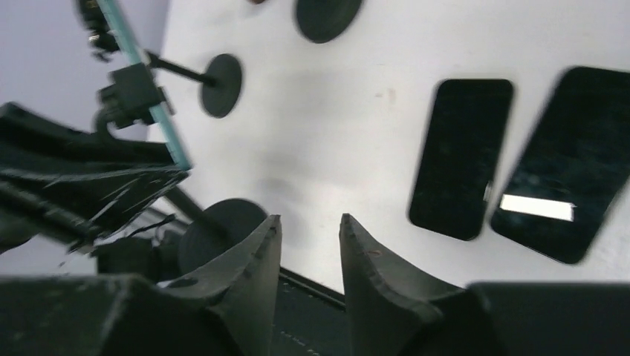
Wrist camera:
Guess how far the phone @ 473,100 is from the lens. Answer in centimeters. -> 29.3 cm
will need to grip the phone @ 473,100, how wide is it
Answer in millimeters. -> 67 mm
